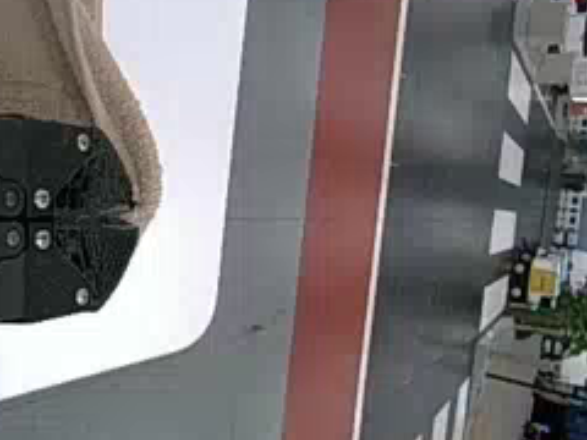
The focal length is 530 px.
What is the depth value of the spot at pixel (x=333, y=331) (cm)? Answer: 264 centimeters
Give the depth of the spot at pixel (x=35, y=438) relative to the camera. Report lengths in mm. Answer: 1240 millimeters
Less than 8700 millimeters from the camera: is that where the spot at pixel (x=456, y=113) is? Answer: Yes
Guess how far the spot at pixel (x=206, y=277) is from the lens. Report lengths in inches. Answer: 18 inches
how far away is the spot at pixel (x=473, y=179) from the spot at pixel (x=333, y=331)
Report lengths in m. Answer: 2.99 meters
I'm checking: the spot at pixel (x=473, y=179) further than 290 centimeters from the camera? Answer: Yes
